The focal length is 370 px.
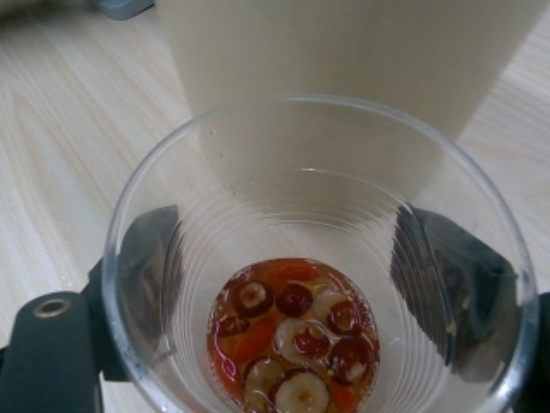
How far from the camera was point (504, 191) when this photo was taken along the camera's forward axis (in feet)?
0.622

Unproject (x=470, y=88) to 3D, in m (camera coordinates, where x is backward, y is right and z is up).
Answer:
(-0.130, 0.066, 0.040)

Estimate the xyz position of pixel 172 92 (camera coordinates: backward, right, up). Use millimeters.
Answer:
(-231, -65, 72)

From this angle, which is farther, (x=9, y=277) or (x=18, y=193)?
(x=18, y=193)

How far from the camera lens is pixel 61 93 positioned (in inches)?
9.10

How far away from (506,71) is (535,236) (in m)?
0.119

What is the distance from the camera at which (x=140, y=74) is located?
0.789ft

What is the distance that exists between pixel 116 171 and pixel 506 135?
213 mm

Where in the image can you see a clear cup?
[317,279]

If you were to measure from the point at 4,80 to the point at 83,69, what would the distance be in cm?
5.3

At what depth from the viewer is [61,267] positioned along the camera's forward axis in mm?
166

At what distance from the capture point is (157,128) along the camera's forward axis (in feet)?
0.702

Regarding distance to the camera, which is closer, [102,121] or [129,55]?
[102,121]

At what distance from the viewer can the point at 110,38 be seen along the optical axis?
0.262m

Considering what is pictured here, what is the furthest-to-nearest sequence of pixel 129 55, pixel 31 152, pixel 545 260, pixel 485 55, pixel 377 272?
pixel 129 55 → pixel 31 152 → pixel 545 260 → pixel 377 272 → pixel 485 55

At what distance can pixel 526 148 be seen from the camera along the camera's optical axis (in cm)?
20.5

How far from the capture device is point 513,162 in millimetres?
200

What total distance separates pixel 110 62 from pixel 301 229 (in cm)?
18.4
